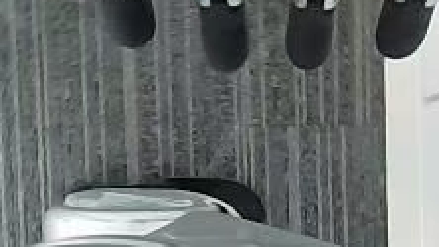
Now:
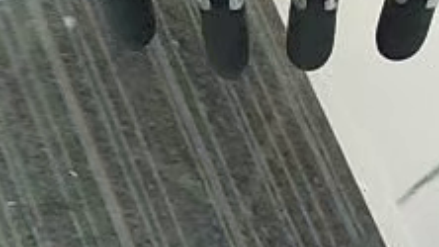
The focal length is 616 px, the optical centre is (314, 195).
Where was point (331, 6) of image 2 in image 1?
on the gripper
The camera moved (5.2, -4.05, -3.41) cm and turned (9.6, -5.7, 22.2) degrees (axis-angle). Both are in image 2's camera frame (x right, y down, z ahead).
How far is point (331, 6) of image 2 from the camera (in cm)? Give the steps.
In image 1: it moves with the camera, so can't triangulate
Depth by eye ≈ 16.8 cm
